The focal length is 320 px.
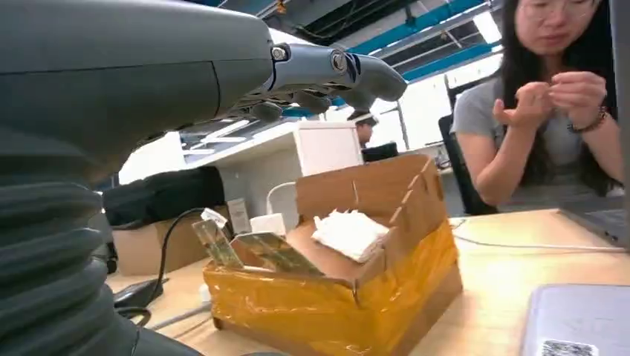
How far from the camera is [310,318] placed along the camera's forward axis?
0.226 metres

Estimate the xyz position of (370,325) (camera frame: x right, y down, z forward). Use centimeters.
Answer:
(3.4, 8.9, 19.4)

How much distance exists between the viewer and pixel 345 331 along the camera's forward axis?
206 mm

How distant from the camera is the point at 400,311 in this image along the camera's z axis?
0.715ft

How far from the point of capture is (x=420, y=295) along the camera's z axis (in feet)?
0.796

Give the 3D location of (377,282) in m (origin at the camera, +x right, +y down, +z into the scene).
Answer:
(0.040, 0.065, 0.204)

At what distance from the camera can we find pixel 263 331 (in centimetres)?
27.3

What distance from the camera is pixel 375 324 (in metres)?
0.196

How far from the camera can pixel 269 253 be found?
0.233m

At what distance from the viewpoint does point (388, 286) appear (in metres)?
0.212

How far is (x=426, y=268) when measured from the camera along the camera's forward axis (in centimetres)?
25.4

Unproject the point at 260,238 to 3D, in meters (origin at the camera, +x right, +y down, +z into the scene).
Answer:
(-0.036, 0.040, 0.218)
